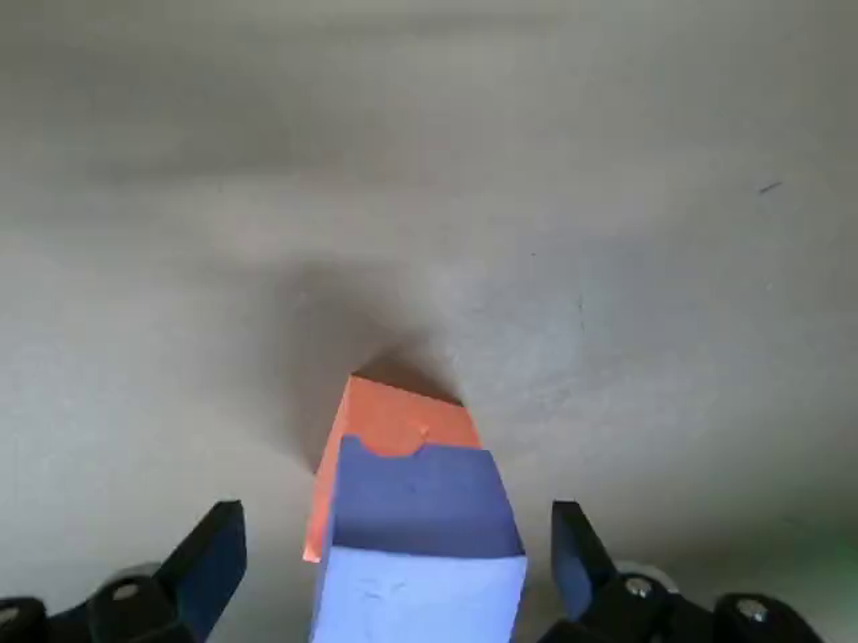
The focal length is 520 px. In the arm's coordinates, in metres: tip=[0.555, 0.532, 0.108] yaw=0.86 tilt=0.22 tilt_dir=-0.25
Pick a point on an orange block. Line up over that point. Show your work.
Orange block: at (394, 421)
Where the gripper would land: (402, 505)
Offset right in the picture: about 0.000 m
Offset up in the picture: about -0.003 m
Picture right, in the arm's axes = (cos(yaw), sin(yaw)) = (cos(0.86), sin(0.86)) = (0.652, 0.758)
Picture up, in the arm's axes = (-sin(yaw), cos(yaw)) = (-0.758, 0.652)
Move = offset right * picture right + offset up * picture up = 0.000 * (0.652, 0.758) + (-0.003) * (-0.758, 0.652) = (0.002, -0.002) m
Target = tip + move = (0.555, 0.532) + (0.002, -0.002) = (0.557, 0.530) m
Distance to move = sqrt(0.002^2 + (-0.002)^2) = 0.003 m
Already lined up (within 0.02 m)? 0.003 < 0.02, so yes
